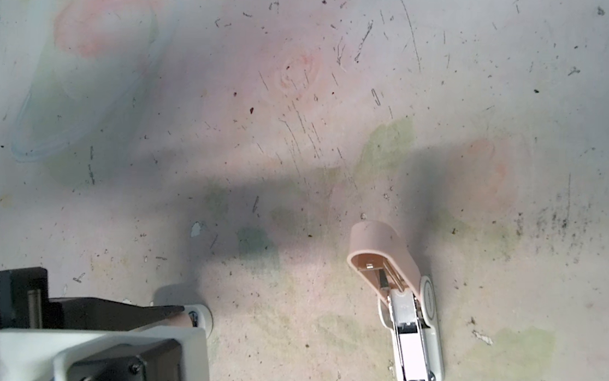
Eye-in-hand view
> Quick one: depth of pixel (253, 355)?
27.3 cm
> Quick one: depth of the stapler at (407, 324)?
19.9 cm
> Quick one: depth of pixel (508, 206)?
19.3 cm
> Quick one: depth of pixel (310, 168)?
26.5 cm
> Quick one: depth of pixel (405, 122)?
23.2 cm
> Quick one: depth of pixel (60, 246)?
40.7 cm
